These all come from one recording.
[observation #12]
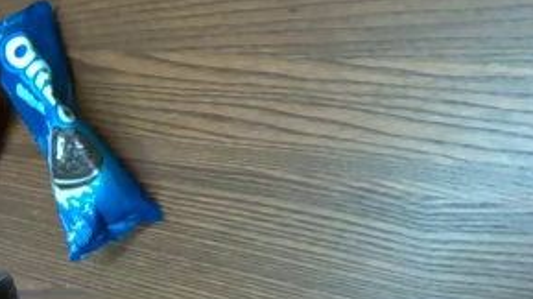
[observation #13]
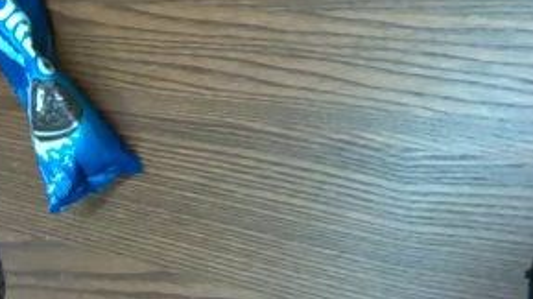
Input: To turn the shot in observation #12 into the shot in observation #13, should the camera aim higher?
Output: No.
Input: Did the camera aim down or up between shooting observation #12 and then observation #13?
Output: Down.
